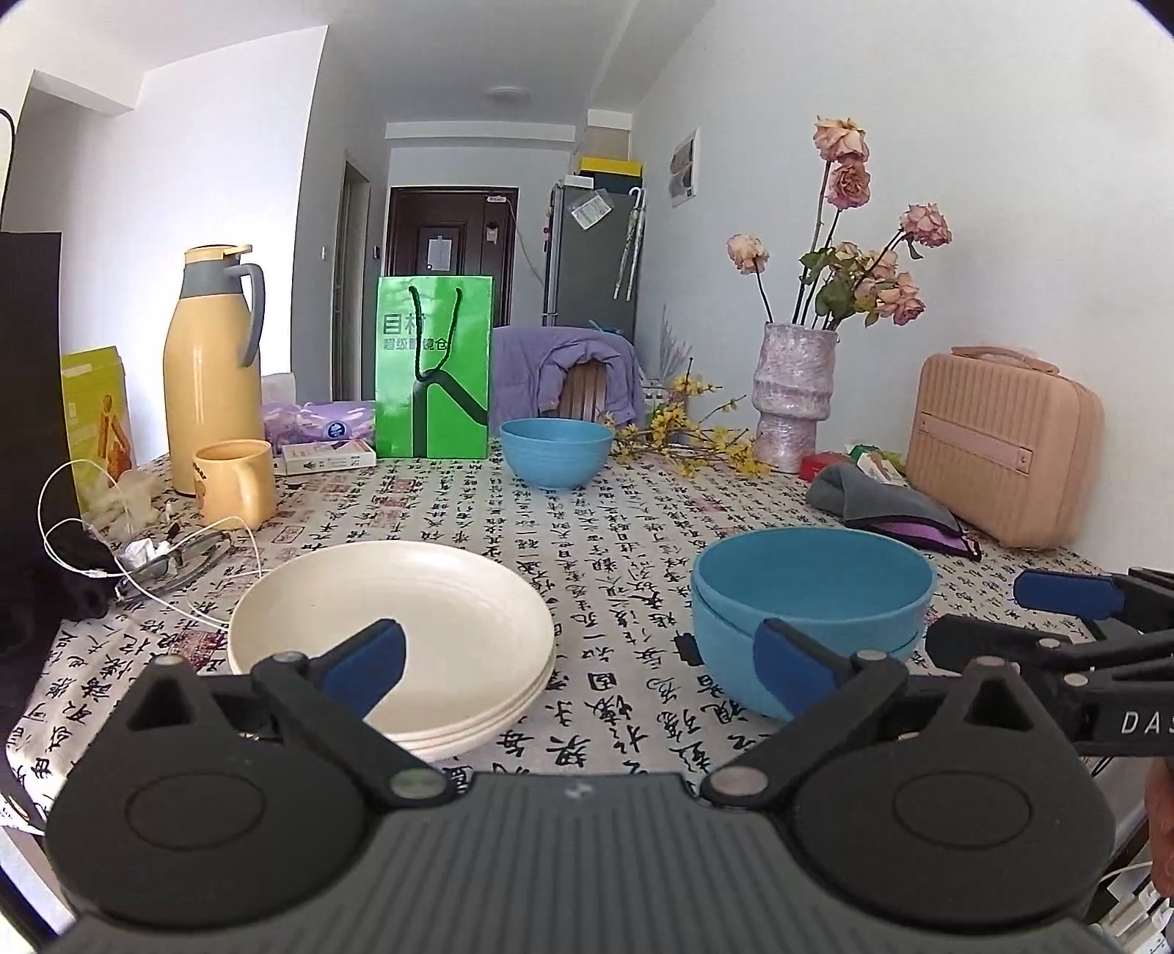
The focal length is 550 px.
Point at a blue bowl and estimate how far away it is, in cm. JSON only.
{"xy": [548, 452], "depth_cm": 63.1}
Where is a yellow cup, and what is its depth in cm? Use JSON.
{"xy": [234, 472], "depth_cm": 45.6}
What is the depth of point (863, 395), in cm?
114.2
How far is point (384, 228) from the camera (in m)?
4.311
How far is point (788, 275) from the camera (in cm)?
147.3
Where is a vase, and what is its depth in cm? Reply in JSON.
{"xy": [797, 359], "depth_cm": 78.0}
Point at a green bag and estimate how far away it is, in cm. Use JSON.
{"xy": [434, 323], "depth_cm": 73.1}
